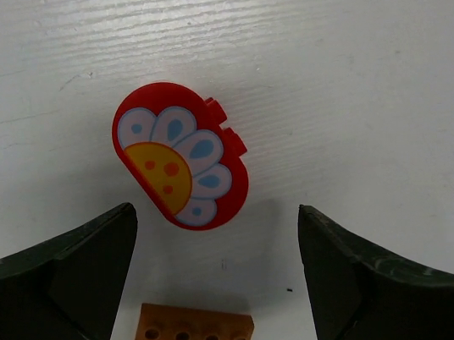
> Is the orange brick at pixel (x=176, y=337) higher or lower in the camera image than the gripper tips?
Lower.
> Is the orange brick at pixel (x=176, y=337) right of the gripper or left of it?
Left.
